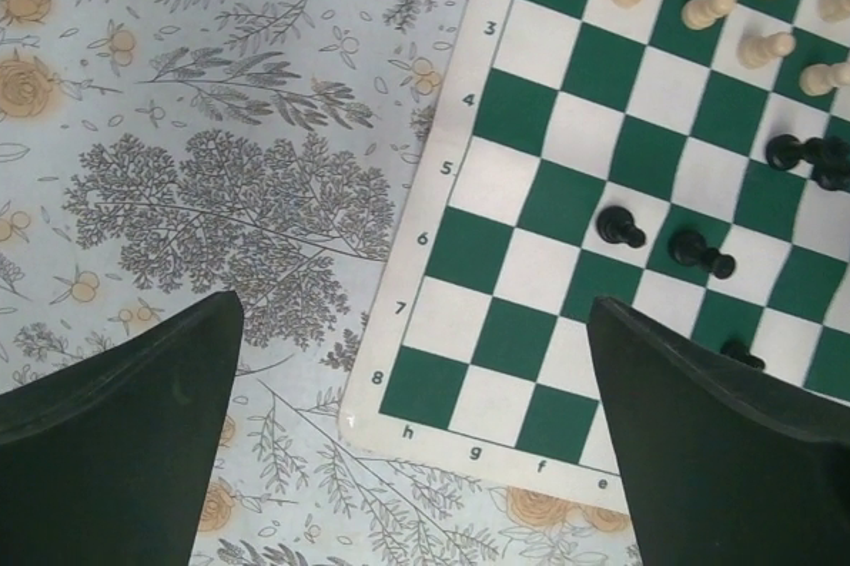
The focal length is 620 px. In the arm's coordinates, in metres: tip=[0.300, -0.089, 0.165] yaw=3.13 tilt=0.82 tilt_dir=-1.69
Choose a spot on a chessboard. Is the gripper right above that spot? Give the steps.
Chessboard: pixel (611, 113)
Spot straight below the gripper: (382, 249)
Offset right in the image ~ 0.117 m
Offset up in the image ~ 0.069 m
Image right, in the arm's axes = (cos(yaw), sin(yaw)) = (cos(3.13), sin(3.13)) = (-1.000, 0.012)
Image up, in the arm's axes = (-sin(yaw), cos(yaw)) = (-0.012, -1.000)
Move = offset right * image right + offset up * image up = 0.117 * (-1.000, 0.012) + 0.069 * (-0.012, -1.000) = (-0.118, -0.068) m
New position = tip + move = (0.300, -0.089) + (-0.118, -0.068) = (0.182, -0.157) m
Distance to move = sqrt((-0.118)**2 + (-0.068)**2) = 0.136 m
Lined up (within 0.02 m)? 0.136 >= 0.02, so no
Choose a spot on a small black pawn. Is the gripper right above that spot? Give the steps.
Small black pawn: pixel (618, 230)
Spot straight below the gripper: (382, 249)
Offset right in the image ~ 0.116 m
Offset up in the image ~ 0.010 m
Image right, in the arm's axes = (cos(yaw), sin(yaw)) = (cos(3.13), sin(3.13)) = (-1.000, 0.012)
Image up, in the arm's axes = (-sin(yaw), cos(yaw)) = (-0.012, -1.000)
Move = offset right * image right + offset up * image up = 0.116 * (-1.000, 0.012) + 0.010 * (-0.012, -1.000) = (-0.116, -0.009) m
New position = tip + move = (0.300, -0.089) + (-0.116, -0.009) = (0.184, -0.098) m
Distance to move = sqrt((-0.116)**2 + (-0.009)**2) = 0.116 m
Lined up (within 0.02 m)? 0.116 >= 0.02, so no
